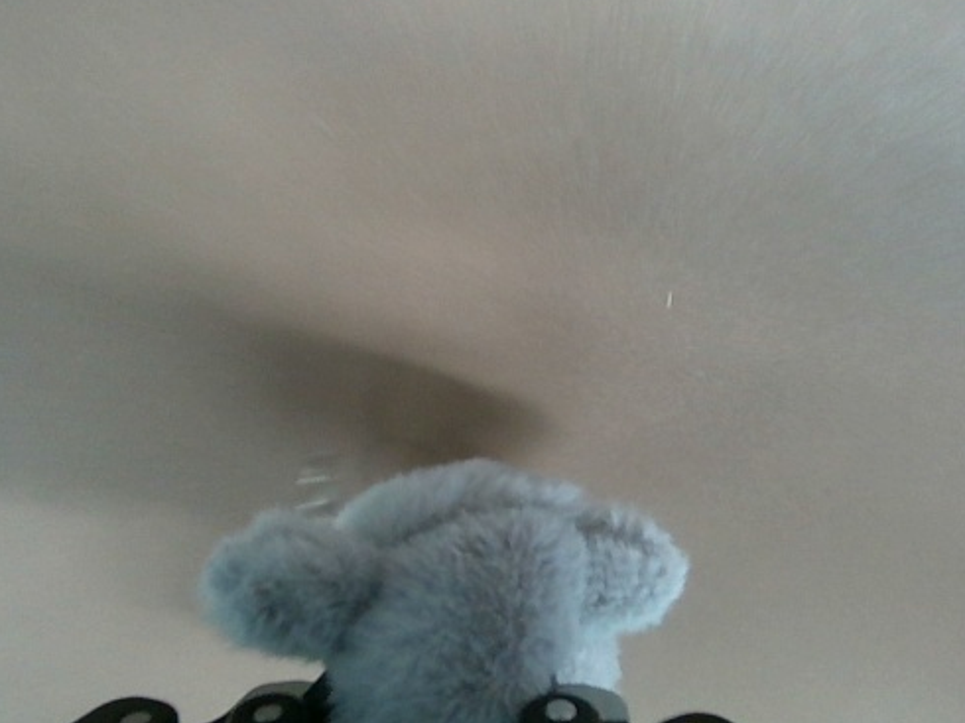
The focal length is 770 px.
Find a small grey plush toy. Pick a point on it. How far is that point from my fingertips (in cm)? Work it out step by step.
Where the fingertips would meet: at (454, 681), depth ≈ 16.4 cm
Small grey plush toy: at (471, 586), depth ≈ 12.8 cm
Forward = object depth - fingertip depth = 12.8 - 16.4 = -3.6 cm
Right of the fingertips ≈ 0.5 cm
Down from the fingertips ≈ -3.0 cm
Distance = sqrt(forward^2 + right^2 + down^2) = sqrt((-3.6)^2 + 0.5^2 + (-3.0)^2) = 4.7 cm
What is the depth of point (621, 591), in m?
0.14
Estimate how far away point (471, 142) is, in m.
0.15
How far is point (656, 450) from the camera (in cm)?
19.5
